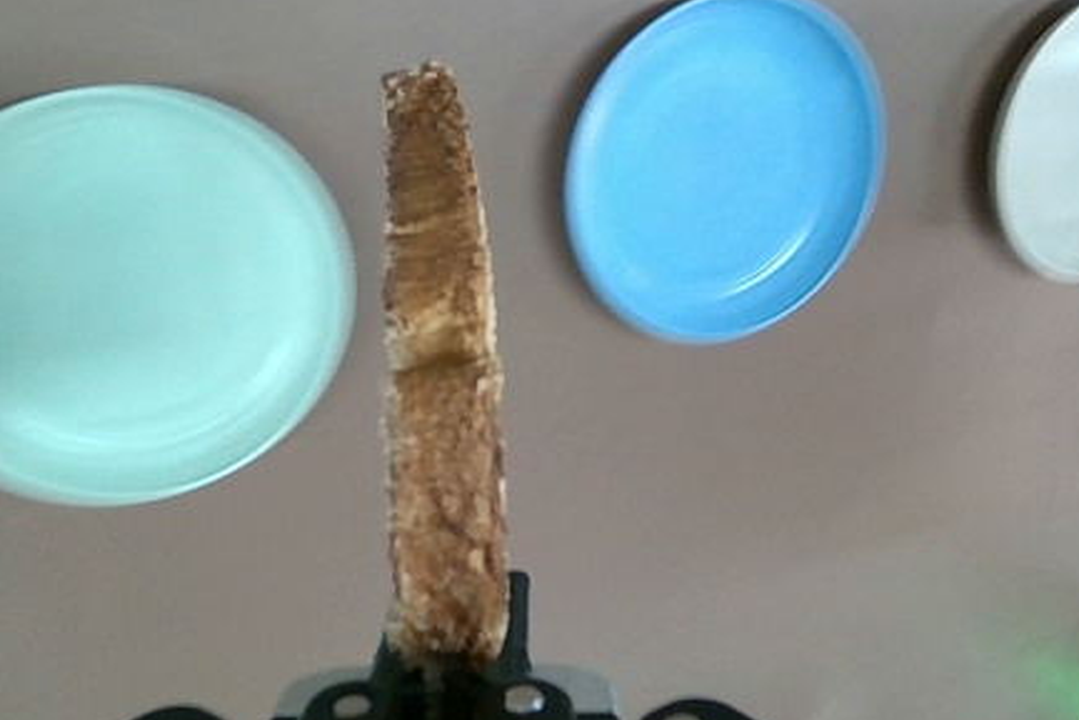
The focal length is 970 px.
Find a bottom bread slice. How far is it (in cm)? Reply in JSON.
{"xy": [443, 408], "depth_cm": 12.7}
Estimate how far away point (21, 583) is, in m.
0.483
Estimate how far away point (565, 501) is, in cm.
59.1
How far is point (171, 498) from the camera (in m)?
0.499
